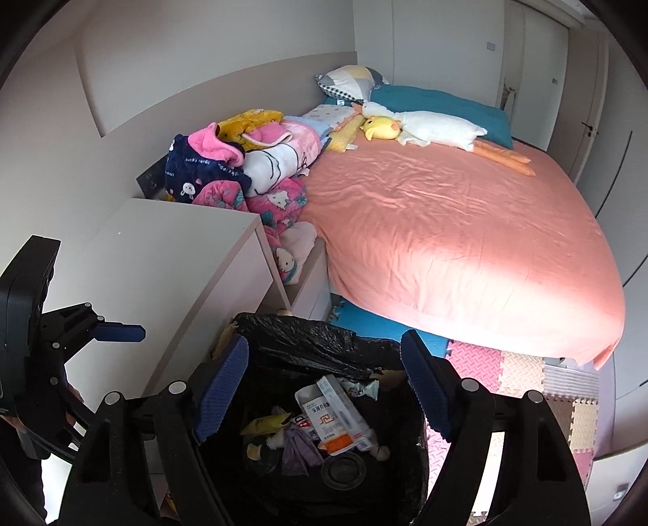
how far between the point at column 141, row 130 and the point at column 445, row 245
Use cm.
100.0 centimeters.
Checking: how far is the point at column 416, row 115 from my camera right now in cm?
114.4 centimeters.
Camera distance of the point at column 445, row 245 in cm?
71.7 centimeters.
